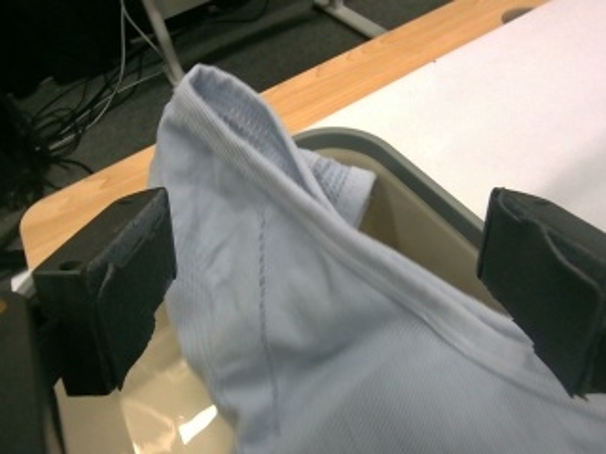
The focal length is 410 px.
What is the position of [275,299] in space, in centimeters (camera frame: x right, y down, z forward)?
(-1.2, 3.1, 17.2)

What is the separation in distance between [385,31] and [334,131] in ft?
5.334

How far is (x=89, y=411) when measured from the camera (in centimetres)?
19.4

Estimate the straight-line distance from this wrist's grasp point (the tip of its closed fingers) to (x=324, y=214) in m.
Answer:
0.052

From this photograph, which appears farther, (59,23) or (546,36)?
(59,23)

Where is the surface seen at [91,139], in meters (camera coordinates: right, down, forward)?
(-0.771, -0.321, 1.487)

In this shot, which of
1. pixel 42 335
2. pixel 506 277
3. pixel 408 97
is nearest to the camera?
pixel 42 335

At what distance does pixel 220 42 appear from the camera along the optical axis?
1.772m

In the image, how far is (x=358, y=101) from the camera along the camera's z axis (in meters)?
0.371

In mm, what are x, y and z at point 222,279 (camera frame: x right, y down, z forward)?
(-35, 23, 178)

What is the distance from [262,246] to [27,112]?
188.3 cm

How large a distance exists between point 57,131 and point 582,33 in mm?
1655

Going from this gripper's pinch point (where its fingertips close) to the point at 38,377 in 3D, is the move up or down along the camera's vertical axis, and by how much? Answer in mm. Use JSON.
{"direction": "down", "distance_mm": 18}

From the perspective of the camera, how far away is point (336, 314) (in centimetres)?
16.9

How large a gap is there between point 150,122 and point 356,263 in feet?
5.006

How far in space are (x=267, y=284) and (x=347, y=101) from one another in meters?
0.279

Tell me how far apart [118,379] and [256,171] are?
0.106m

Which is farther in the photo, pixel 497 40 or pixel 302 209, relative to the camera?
pixel 497 40

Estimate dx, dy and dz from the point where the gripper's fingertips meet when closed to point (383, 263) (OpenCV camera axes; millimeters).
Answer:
(22, 12, 48)

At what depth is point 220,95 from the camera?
0.560ft

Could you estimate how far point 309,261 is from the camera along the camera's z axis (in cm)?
16.9

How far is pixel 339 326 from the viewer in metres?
0.169

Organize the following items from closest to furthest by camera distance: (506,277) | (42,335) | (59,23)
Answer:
(42,335), (506,277), (59,23)

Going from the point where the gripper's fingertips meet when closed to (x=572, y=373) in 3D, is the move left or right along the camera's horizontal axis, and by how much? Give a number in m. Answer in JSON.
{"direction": "right", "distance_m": 0.041}

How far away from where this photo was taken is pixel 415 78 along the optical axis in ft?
1.248

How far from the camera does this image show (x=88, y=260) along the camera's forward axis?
0.071 m

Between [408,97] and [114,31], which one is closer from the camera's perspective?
[408,97]
